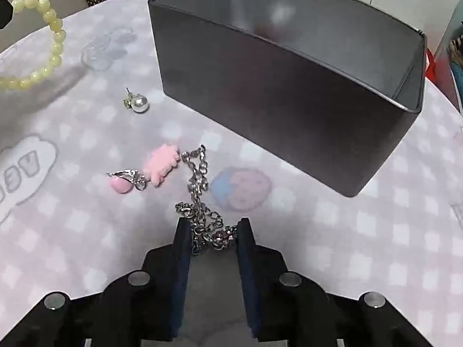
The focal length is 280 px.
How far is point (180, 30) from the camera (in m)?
0.130
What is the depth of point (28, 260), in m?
0.119
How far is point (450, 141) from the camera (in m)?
0.158
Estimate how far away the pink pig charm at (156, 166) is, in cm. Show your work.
Physical size ≈ 2.4 cm
Endpoints: (146, 178), (176, 146)
Apparent size = √((176 − 146)² + (178 − 146)²) = 44 px
Distance = focal length × physical size ÷ apparent size = 280 × 2.4 ÷ 44 = 15.3 cm
